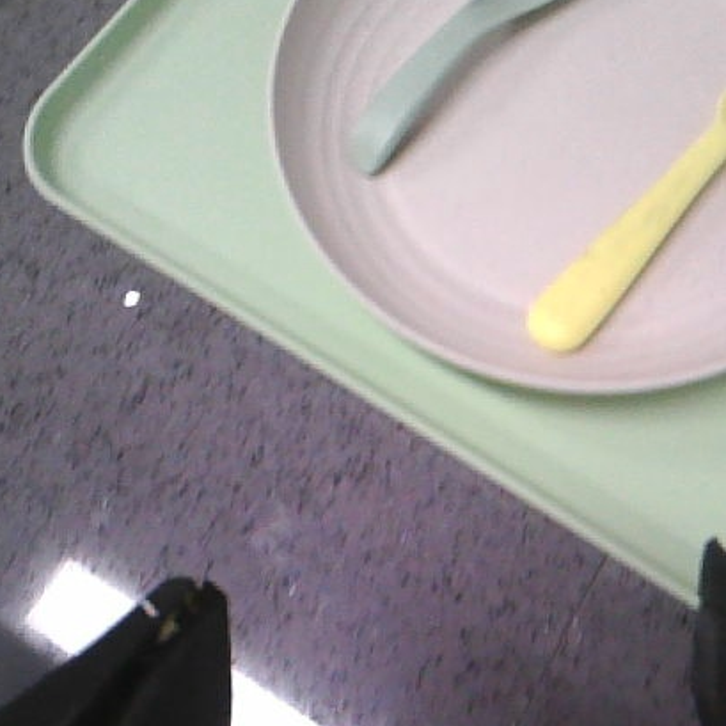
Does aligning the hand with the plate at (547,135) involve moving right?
yes

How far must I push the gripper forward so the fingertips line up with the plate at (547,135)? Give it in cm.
about 24.9cm

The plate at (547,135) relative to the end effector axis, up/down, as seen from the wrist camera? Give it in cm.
4.6cm up

